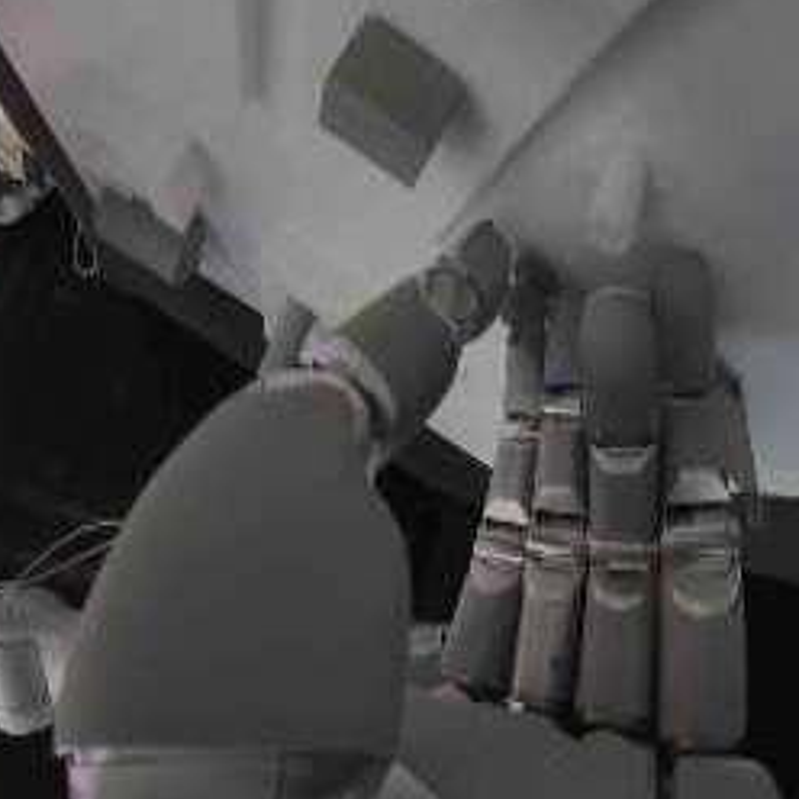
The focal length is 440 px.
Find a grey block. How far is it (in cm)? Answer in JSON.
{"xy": [385, 98], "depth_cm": 6.6}
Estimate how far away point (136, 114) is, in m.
0.128
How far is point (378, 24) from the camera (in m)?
0.065
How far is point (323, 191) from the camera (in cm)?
13.3
